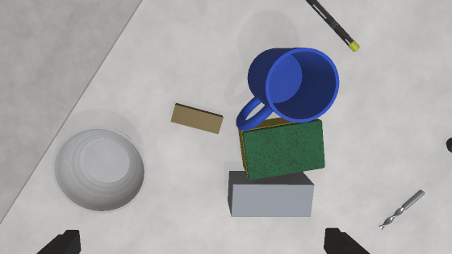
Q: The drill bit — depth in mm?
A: 404 millimetres
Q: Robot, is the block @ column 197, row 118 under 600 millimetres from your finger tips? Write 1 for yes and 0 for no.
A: 1
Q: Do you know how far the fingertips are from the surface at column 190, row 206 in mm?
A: 279 millimetres
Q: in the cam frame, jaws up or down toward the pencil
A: Up
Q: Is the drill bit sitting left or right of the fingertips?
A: Right
